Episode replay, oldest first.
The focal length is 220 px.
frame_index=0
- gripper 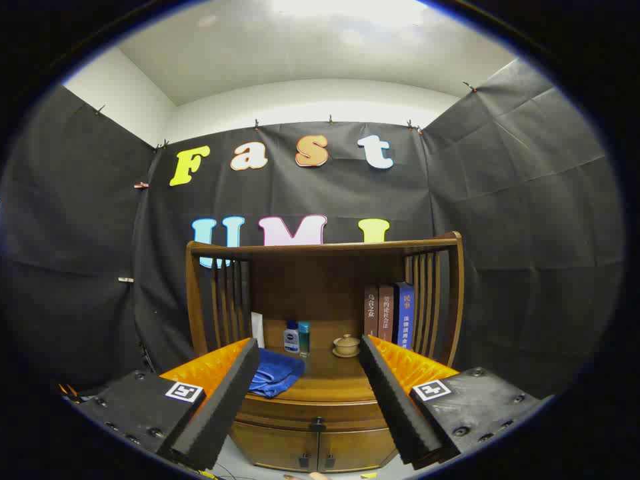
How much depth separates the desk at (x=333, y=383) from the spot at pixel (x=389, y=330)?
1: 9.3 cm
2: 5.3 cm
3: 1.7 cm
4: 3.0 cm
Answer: 1
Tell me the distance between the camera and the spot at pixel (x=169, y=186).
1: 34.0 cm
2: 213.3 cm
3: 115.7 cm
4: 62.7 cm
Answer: 3
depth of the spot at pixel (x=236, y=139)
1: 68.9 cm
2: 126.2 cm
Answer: 2
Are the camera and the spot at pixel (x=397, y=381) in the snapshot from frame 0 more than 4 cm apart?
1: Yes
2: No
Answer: 1
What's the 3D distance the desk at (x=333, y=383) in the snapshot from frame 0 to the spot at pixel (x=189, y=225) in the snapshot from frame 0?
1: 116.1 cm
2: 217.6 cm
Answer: 1
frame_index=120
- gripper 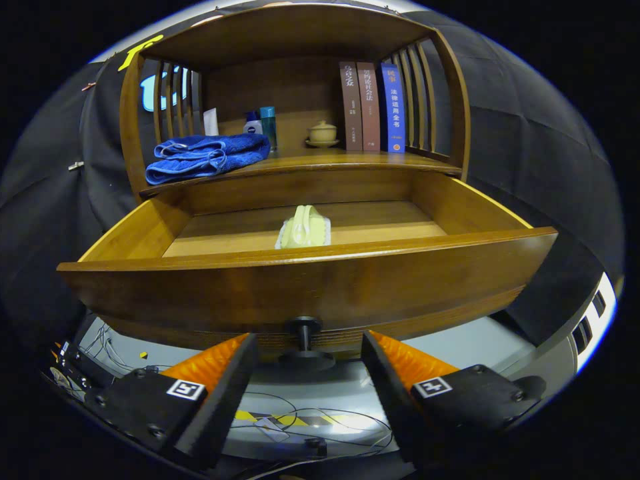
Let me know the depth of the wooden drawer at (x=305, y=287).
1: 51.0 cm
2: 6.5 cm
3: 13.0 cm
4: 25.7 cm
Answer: 3
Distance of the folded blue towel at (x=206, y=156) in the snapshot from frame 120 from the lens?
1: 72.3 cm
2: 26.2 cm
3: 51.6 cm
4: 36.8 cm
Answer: 2
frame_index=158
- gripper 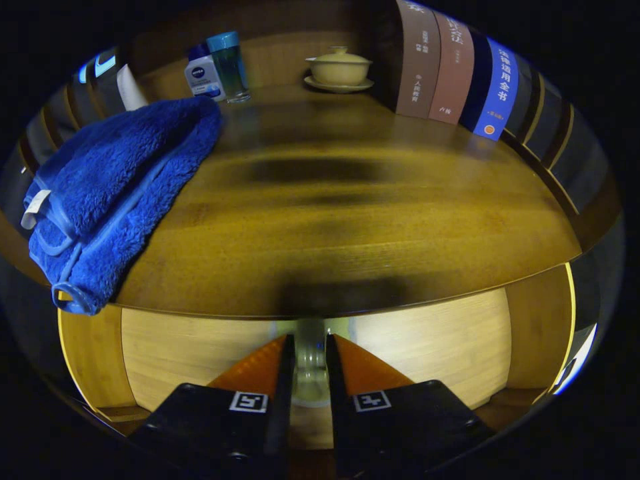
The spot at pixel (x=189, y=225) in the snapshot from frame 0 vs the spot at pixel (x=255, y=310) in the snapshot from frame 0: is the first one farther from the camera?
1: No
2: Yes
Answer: 2
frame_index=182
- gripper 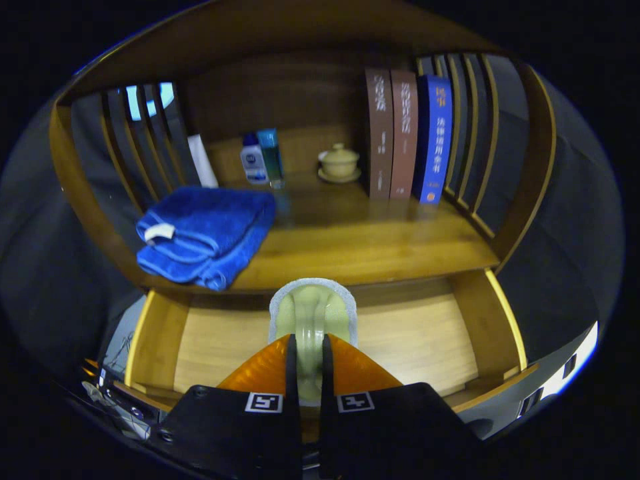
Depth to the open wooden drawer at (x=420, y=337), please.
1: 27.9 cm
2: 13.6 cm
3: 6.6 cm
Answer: 1
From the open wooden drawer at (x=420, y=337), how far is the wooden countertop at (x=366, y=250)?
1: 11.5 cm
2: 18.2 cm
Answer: 2
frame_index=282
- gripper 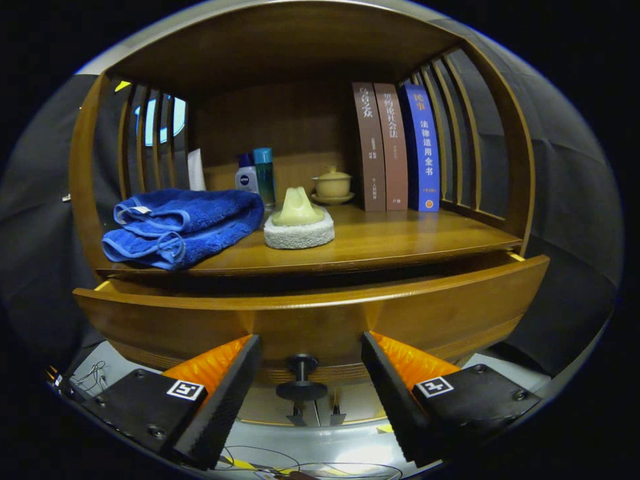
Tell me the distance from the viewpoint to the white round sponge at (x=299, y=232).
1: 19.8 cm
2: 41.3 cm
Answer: 1
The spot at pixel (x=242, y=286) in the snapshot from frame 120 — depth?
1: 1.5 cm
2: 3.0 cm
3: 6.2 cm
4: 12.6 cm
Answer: 4
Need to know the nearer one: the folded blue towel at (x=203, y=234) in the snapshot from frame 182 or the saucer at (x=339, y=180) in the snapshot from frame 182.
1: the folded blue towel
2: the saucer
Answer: 1
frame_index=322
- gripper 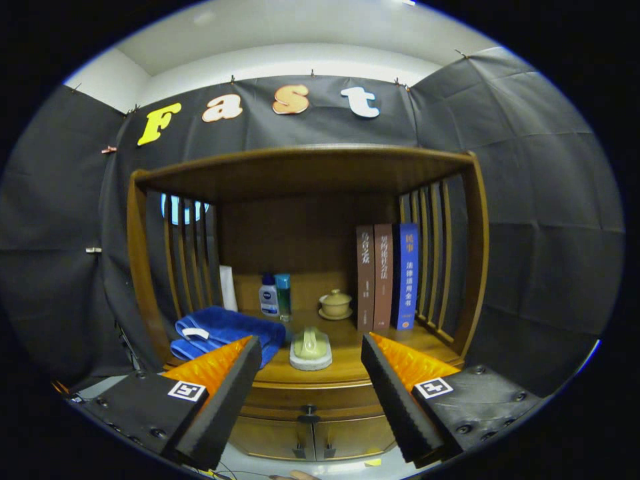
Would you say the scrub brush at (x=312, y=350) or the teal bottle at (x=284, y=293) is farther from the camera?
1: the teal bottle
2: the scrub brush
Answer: 1
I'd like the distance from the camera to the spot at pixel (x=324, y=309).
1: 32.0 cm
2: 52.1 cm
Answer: 2
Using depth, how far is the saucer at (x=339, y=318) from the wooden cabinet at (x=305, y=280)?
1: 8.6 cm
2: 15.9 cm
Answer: 2
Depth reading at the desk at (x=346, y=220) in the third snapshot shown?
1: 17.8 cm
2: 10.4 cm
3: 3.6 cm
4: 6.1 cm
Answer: 2
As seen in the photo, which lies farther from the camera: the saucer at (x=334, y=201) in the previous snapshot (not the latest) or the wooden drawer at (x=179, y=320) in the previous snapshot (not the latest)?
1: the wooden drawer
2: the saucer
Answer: 2
